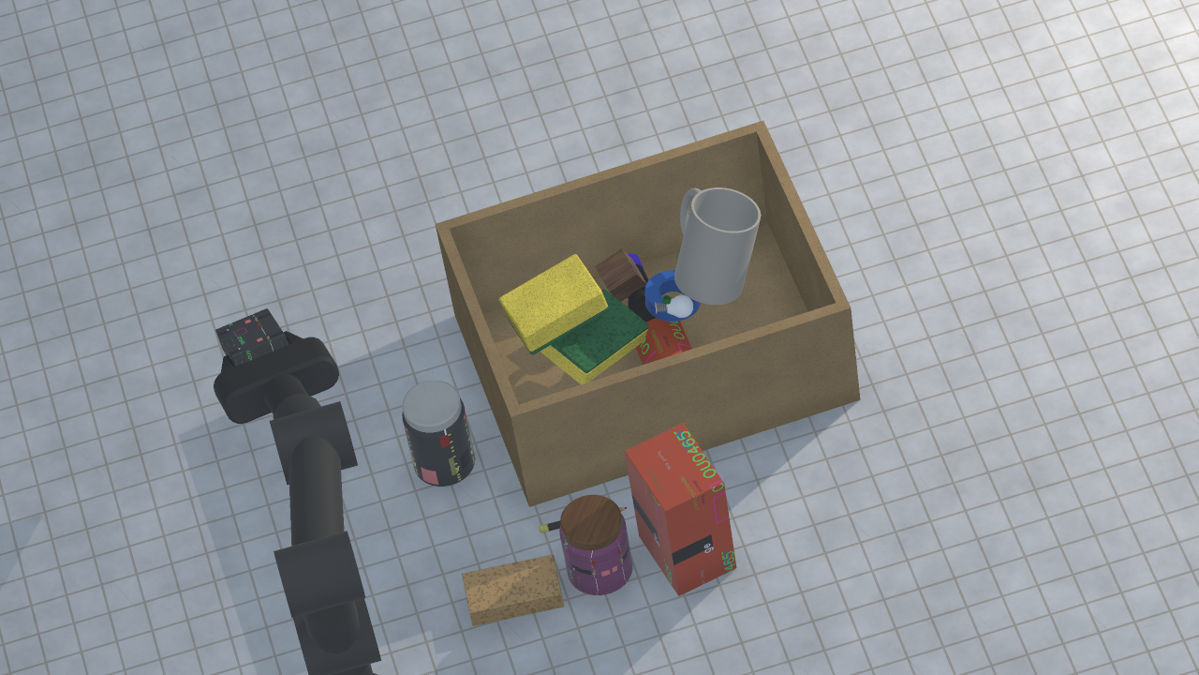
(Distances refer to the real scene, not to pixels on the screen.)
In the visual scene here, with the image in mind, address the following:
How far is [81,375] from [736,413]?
794 millimetres

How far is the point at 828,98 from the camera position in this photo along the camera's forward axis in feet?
17.529

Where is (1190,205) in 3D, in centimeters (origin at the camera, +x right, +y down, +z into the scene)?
(69.4, -15.5, 517.9)

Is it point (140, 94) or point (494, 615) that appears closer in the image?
point (494, 615)

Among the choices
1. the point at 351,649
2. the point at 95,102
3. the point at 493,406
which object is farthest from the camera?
the point at 95,102

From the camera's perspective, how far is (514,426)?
4.894 meters

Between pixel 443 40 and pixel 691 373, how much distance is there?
29.32 inches

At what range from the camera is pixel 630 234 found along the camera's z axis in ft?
16.948

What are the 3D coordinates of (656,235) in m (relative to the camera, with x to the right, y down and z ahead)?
(0.067, -0.119, 5.181)

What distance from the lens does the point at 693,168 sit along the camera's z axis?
16.771 ft

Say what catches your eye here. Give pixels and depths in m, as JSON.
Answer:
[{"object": "sponge", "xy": [599, 342], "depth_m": 5.021}, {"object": "box", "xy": [512, 590], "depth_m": 4.910}]

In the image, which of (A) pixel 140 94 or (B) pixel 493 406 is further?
(A) pixel 140 94

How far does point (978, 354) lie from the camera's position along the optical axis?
5.077 meters

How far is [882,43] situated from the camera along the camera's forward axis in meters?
5.388

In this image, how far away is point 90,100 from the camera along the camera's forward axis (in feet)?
17.953

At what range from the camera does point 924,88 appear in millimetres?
5336

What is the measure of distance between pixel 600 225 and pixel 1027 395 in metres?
0.534

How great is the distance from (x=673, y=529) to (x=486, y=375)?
0.337m
